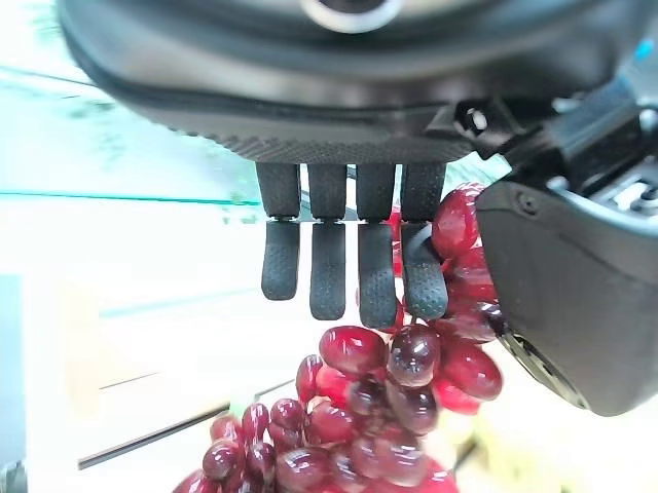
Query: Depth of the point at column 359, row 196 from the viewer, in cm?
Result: 12.2 cm
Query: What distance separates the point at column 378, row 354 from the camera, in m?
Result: 0.110 m
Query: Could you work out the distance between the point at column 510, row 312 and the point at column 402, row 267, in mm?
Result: 44 mm
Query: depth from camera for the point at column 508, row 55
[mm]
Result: 46 mm
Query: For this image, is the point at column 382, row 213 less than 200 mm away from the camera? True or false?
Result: true
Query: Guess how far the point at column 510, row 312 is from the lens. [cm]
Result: 8.5 cm
